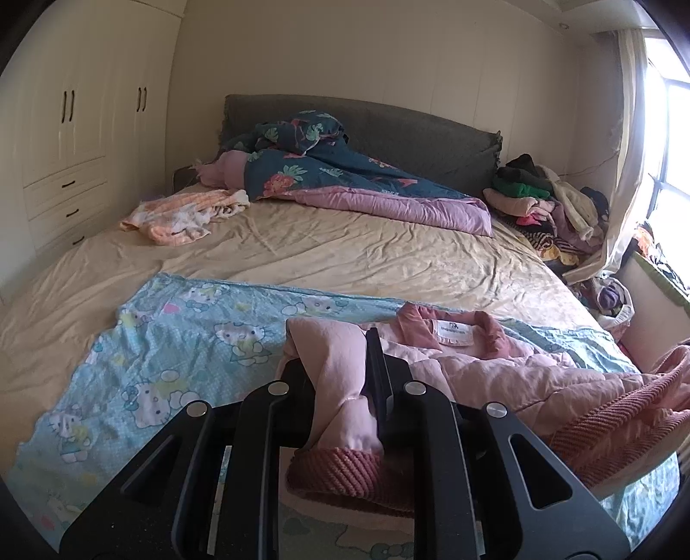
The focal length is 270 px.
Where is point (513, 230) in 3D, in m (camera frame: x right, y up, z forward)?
(1.099, 0.284, 1.460)

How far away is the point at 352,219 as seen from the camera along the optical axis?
106.3 cm

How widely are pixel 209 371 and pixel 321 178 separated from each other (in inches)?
38.17

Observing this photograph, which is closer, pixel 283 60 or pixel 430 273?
pixel 430 273

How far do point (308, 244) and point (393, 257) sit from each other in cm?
26.1

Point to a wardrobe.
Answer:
(65, 150)

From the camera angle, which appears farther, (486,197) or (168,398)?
(486,197)

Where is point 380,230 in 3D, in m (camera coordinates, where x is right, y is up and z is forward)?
(0.139, 0.169, 1.013)

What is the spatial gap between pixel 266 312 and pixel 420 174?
5.367 ft

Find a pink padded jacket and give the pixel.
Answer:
(495,370)

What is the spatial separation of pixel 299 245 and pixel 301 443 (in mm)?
749

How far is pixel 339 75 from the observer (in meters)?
1.65

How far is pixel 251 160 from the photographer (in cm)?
120.0

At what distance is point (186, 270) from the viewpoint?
1.915ft

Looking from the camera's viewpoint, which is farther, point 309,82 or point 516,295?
point 309,82

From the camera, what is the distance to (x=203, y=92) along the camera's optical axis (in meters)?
1.68

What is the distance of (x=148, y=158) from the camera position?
1.74 meters

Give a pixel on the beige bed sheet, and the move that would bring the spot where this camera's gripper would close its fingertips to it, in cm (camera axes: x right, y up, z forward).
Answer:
(345, 249), offset (0.2, 11.0, 67.4)

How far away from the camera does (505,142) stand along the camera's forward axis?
179.1 centimetres

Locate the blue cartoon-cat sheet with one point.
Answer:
[181,344]

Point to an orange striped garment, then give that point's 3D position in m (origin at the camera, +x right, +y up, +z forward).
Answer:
[181, 215], at (-0.565, 0.206, 0.785)

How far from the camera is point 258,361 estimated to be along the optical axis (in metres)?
0.39
